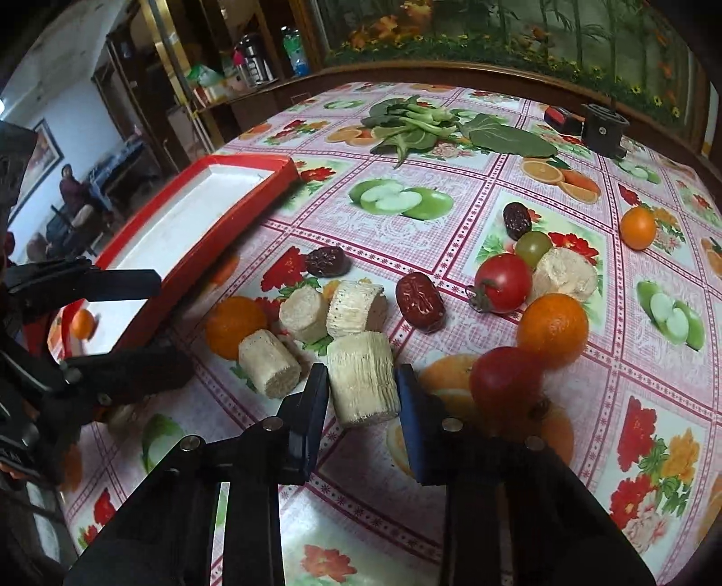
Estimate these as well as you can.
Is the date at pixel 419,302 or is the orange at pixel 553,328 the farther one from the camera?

date

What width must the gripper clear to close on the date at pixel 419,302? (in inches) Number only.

0.8

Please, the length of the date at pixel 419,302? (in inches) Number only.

1.2

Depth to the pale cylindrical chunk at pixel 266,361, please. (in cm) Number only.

12.1

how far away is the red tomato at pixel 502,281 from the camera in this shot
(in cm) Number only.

11.7

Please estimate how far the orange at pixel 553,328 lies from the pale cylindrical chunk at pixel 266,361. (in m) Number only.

0.126

